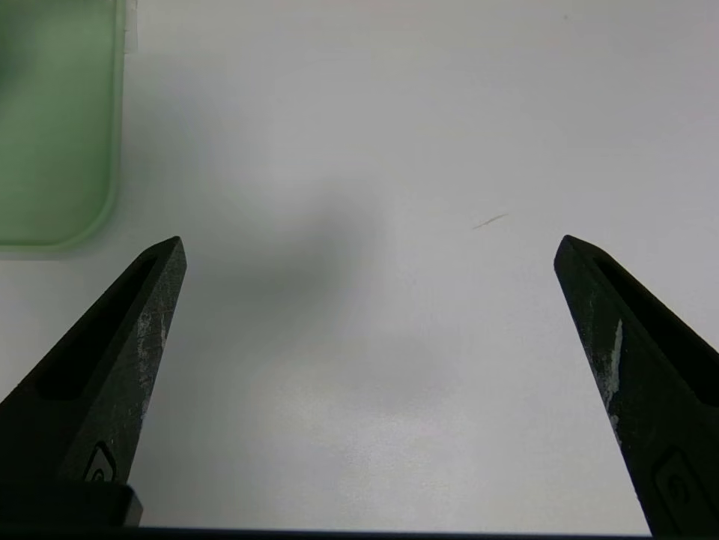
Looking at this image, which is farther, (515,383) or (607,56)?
(607,56)

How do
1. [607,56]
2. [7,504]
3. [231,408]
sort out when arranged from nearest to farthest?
[7,504] → [231,408] → [607,56]

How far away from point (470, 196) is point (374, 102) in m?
0.075

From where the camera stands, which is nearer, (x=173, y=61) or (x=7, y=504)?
(x=7, y=504)

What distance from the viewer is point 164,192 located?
9.81 inches

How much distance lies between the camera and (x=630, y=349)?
0.089 m

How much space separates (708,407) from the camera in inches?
2.88

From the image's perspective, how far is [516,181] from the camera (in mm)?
279

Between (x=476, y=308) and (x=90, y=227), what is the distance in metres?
0.207

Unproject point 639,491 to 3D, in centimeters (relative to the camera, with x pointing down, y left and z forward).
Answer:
(3.8, -4.8, 8.6)

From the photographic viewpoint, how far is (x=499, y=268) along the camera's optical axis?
272 millimetres

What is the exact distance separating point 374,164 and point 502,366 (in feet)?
0.424

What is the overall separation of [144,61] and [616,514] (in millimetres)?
352

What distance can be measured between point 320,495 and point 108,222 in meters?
0.177

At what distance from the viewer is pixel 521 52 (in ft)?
0.948

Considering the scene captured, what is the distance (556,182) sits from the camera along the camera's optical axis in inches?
11.14

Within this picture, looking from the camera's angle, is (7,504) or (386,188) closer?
(7,504)

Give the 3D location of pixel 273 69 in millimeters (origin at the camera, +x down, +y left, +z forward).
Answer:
(-110, 48, 265)

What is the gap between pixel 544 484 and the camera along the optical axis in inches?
10.34

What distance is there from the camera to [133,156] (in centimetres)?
24.9

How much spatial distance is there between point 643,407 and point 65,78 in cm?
28.8

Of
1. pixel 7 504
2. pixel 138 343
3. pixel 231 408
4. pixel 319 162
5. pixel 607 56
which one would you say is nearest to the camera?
pixel 7 504

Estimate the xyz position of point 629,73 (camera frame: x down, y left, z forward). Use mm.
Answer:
(-117, -160, 298)
